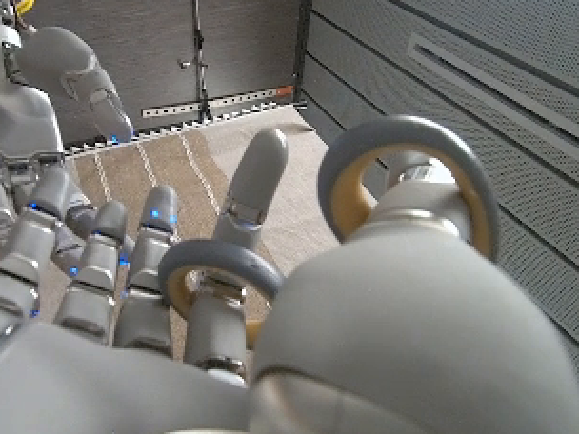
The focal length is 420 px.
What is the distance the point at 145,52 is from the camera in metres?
2.00

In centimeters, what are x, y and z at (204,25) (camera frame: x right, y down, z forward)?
(-43.2, -86.5, 209.9)

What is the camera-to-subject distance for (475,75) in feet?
5.27

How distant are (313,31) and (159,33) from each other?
84.9 cm

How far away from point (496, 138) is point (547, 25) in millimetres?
327

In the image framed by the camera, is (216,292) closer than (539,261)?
Yes

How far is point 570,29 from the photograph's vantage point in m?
1.33

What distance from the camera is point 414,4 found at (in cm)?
177.3

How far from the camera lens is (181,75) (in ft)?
7.09

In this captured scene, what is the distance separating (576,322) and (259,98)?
1758 mm

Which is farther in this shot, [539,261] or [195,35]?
[195,35]

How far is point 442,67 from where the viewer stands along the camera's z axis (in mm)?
1720

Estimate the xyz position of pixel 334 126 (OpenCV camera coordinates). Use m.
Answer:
(0.217, -0.446, 2.408)

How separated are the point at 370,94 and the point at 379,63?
5.48 inches

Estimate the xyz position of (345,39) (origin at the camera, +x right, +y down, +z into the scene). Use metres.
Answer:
(0.244, -0.784, 2.174)

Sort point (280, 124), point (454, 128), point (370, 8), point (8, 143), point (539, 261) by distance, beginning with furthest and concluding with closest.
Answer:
point (370, 8)
point (454, 128)
point (539, 261)
point (280, 124)
point (8, 143)

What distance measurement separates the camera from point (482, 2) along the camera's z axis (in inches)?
60.27

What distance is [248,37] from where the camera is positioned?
2.27 meters

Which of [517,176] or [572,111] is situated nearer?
[572,111]

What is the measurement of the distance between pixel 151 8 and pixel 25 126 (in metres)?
1.90

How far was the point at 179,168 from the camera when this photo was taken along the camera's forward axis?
1.00 m

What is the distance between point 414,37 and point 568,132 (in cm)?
67.4

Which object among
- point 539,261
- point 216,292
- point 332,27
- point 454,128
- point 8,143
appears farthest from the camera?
point 332,27
